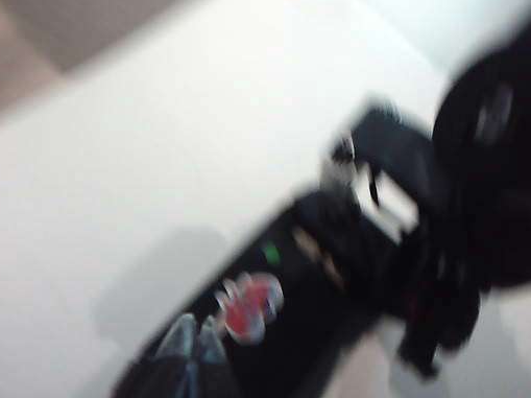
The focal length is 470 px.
Q1. Relative to my fingertips, how far to the side is the controller at (317, 314) in centimeters? Roughly is fine. Write numbers in words.
A1. right six centimetres

Q2. Tell me whether the jaws would still fall short of the controller at (317, 314) once pushed 30 centimetres along their axis.
A2. nope

